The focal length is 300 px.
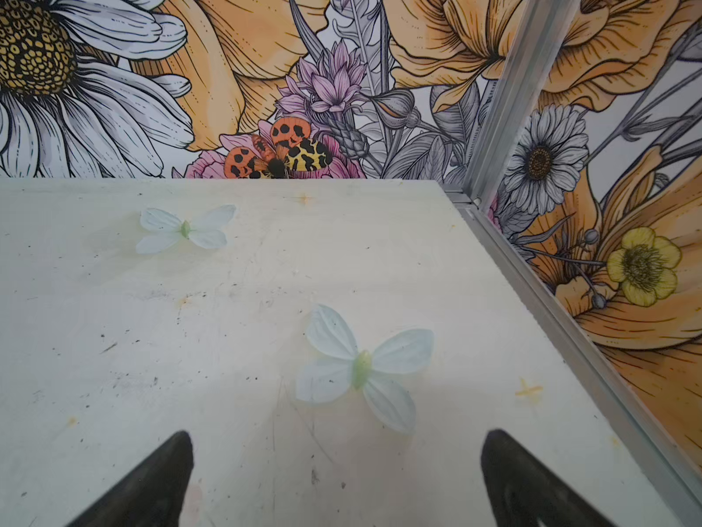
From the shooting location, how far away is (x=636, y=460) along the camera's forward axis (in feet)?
0.632

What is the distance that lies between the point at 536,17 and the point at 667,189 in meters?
0.232

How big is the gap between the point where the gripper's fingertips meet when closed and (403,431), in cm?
11.6

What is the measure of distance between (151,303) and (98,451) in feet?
0.357

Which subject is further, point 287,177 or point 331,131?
point 287,177

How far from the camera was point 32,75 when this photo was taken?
0.320 metres

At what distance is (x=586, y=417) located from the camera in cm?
21.0

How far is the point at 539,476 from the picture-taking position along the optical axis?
0.236 ft

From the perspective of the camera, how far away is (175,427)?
17.6cm

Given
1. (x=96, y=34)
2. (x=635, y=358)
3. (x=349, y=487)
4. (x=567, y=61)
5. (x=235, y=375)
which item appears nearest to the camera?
(x=349, y=487)

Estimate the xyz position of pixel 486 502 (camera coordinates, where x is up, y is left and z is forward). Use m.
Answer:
(-0.128, -0.077, 0.166)

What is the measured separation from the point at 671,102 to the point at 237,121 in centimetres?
43.2

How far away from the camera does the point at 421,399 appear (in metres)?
0.206

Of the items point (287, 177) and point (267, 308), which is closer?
point (267, 308)

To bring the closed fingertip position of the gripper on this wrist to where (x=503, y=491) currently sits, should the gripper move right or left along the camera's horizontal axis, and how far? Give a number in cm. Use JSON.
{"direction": "right", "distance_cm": 4.8}

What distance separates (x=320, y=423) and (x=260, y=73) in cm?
36.4

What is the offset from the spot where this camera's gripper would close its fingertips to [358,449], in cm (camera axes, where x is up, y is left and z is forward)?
(-5.3, -0.9, 8.7)

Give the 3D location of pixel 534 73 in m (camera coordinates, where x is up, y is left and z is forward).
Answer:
(0.217, -0.223, 0.384)

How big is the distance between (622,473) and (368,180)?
1.221ft

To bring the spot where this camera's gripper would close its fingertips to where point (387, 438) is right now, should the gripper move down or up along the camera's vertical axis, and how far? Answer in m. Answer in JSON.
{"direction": "down", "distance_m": 0.050}

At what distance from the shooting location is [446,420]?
0.647 feet

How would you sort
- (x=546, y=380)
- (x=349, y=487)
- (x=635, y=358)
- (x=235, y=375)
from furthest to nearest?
(x=635, y=358) > (x=546, y=380) > (x=235, y=375) > (x=349, y=487)

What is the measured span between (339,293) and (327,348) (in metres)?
0.058

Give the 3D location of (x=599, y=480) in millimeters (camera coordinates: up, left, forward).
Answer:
(-124, -152, 182)

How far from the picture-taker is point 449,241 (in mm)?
347

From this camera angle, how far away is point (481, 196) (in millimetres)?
482

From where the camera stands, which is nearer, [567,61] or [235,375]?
[235,375]
